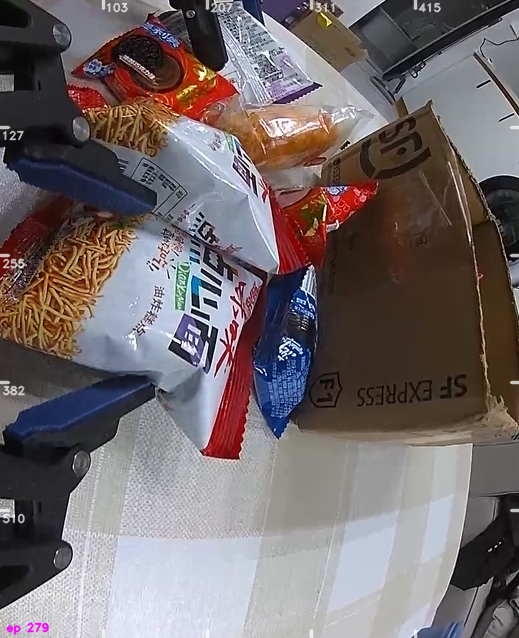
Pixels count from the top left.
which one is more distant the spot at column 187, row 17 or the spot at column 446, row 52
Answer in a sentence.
My answer is the spot at column 446, row 52.
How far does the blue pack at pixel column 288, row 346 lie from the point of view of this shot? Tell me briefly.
Maybe 147 millimetres.
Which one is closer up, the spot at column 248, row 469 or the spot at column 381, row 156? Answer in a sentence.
It looks like the spot at column 248, row 469 is nearer.
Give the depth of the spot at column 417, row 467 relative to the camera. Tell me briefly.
Looks like 294 millimetres.
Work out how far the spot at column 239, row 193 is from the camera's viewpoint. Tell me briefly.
About 118 millimetres from the camera.
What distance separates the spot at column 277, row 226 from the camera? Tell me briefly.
Estimated at 149 millimetres.
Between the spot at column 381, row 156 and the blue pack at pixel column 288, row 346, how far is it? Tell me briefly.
roughly 159 millimetres
